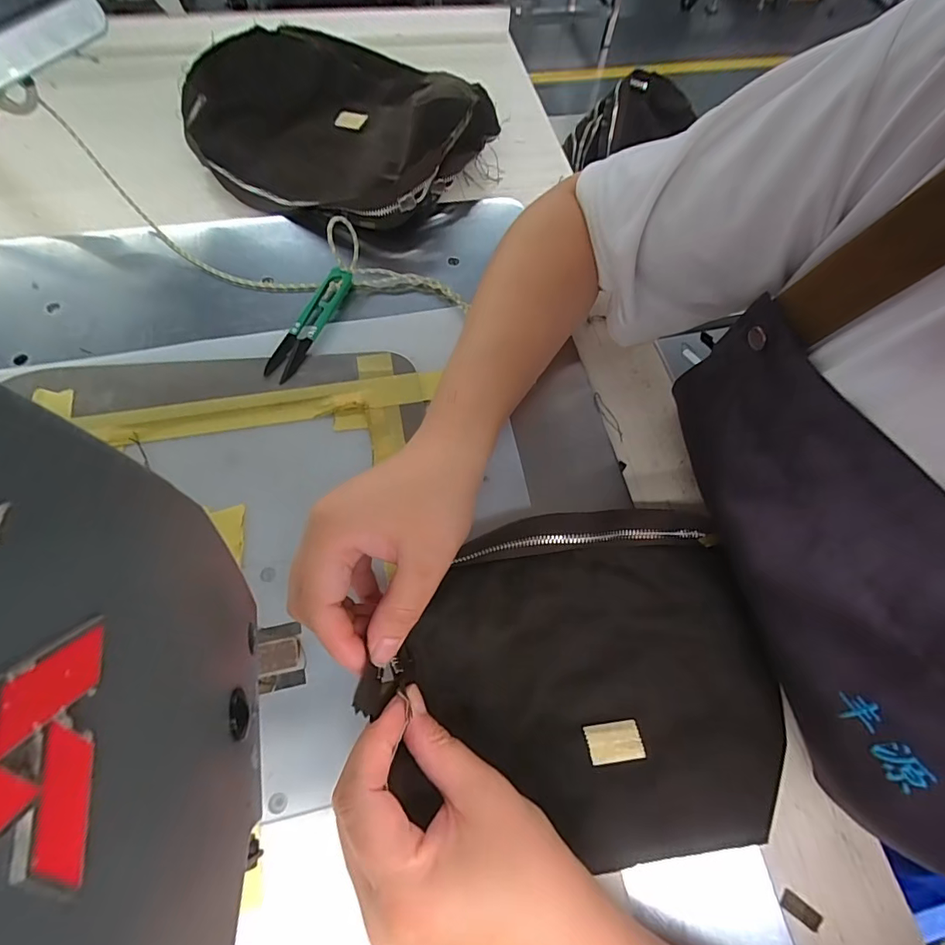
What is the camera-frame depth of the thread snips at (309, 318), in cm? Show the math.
Opposite edges: (343, 268), (268, 376)
True span parallel to the image plane ≈ 9.7 cm
Apparent span = √((343 − 268)² + (376 − 268)²) = 131 px
Focal length ≈ 470 px
Depth = focal length × true span ÷ apparent span = 470 × 9.7 ÷ 131 = 34.8 cm
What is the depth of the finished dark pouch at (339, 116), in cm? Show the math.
Opposite edges: (191, 64), (476, 159)
True span parallel to the image plane ≈ 26.8 cm
Apparent span = √((476 − 191)² + (159 − 64)²) = 300 px
Depth = focal length × true span ÷ apparent span = 470 × 26.8 ÷ 300 = 42.0 cm
